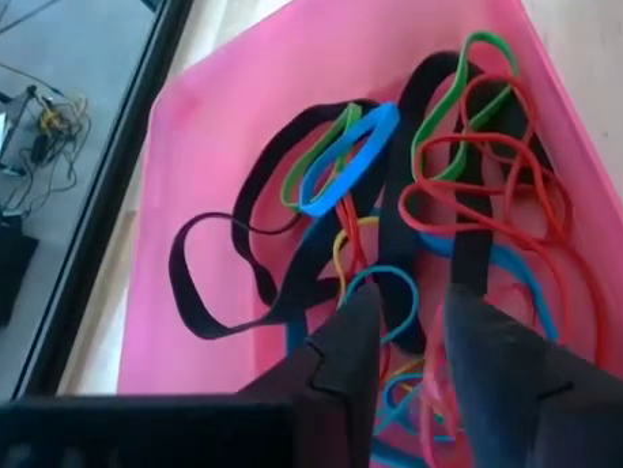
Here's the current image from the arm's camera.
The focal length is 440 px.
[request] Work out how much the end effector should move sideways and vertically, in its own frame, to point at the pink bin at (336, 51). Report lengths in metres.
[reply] left by 0.034, then up by 0.066
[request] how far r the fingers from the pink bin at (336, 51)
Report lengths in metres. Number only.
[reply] 0.221
